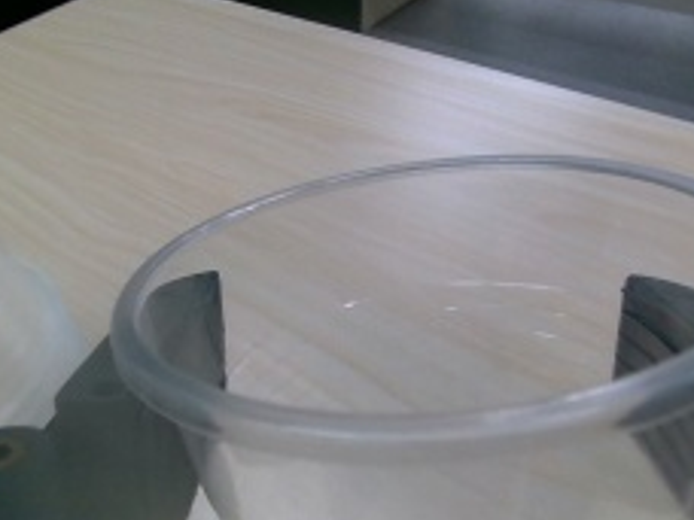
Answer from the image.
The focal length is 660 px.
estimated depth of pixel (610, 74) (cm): 160.5
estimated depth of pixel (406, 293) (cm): 15.0
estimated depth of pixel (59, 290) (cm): 30.0
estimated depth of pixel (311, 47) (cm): 45.4
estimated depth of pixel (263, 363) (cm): 12.7
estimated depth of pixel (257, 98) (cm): 40.8
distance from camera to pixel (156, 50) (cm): 47.1
